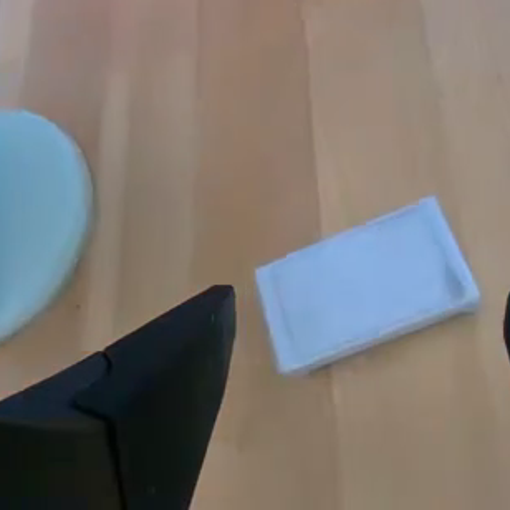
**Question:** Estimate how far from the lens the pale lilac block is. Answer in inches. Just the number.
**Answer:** 6.3

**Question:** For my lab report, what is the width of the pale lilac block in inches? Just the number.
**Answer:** 1.4

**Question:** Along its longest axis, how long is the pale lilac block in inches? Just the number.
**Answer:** 2.4

